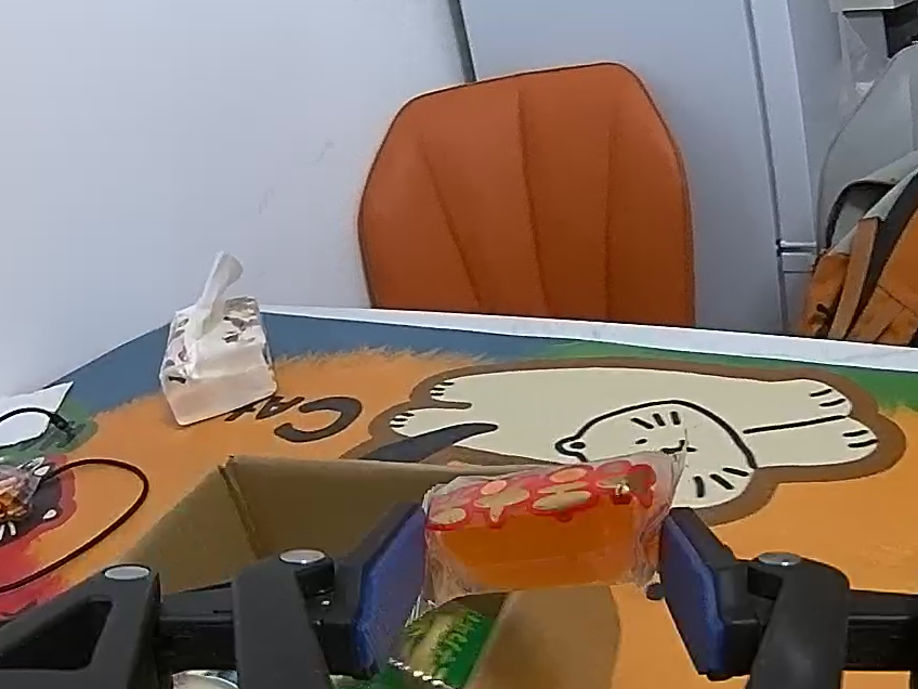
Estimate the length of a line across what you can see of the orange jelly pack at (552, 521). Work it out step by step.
True size ≈ 2.2 cm
Endpoints: (548, 467), (557, 588)
Size in pixels = √((557 − 548)² + (588 − 467)²) = 121 px
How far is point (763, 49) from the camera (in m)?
1.043
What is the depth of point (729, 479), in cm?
41.7
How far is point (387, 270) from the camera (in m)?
1.159
